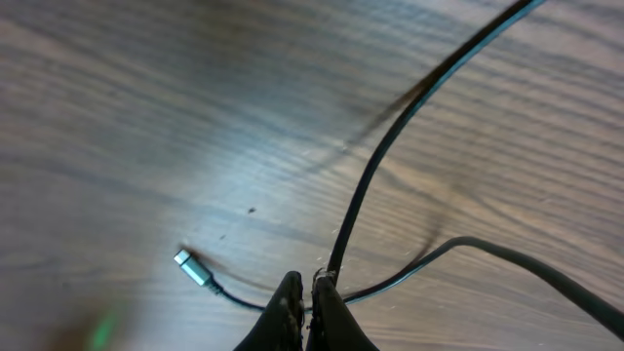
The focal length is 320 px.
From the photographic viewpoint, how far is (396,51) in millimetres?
133

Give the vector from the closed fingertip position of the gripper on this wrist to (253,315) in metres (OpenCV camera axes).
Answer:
(-0.051, 0.087, 0.178)

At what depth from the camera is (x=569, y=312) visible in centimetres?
28.9

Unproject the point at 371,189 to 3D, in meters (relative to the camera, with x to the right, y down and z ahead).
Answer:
(0.034, 0.008, 0.183)

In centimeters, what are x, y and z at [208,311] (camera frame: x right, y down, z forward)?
(-8.9, 11.5, 26.7)

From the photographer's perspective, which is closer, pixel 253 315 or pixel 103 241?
pixel 103 241

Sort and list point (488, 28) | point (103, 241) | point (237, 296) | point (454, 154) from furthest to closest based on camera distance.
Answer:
point (237, 296)
point (103, 241)
point (454, 154)
point (488, 28)

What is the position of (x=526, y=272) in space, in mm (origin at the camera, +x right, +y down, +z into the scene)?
(166, 75, 245)

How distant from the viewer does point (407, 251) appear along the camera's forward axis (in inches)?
8.72

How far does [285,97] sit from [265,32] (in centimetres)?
2.9

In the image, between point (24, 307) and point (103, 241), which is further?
point (24, 307)

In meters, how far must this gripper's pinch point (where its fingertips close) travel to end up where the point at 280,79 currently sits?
0.089

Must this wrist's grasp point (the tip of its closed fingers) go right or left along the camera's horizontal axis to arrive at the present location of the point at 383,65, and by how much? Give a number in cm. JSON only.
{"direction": "right", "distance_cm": 3.2}

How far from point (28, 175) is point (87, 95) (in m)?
0.069

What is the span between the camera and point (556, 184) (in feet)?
0.607

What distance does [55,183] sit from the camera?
173 millimetres

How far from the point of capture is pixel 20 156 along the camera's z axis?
0.161m

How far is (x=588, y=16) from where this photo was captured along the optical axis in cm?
12.6

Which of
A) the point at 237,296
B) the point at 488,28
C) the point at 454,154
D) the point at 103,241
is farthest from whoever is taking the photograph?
the point at 237,296

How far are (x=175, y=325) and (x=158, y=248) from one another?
4.38 inches

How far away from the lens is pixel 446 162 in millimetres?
172

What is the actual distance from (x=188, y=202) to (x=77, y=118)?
0.224 ft

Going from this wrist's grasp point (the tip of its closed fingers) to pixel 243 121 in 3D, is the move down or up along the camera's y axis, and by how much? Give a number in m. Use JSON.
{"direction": "up", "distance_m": 0.060}

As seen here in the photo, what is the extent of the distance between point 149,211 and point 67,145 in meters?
0.054

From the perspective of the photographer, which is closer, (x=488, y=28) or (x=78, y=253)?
(x=488, y=28)

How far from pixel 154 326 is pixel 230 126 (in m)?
0.227

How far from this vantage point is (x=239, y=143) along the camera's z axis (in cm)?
16.0
